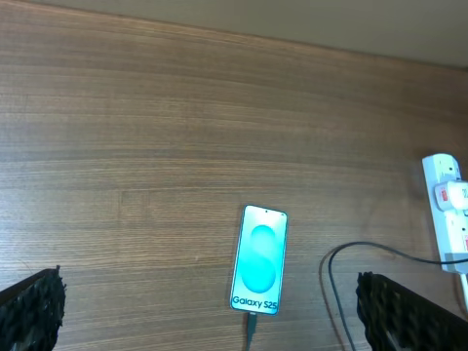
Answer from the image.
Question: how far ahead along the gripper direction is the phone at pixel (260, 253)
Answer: 286 mm

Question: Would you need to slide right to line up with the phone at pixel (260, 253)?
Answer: Yes

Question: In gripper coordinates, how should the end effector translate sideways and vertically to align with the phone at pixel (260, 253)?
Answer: Right: 62 mm and down: 226 mm

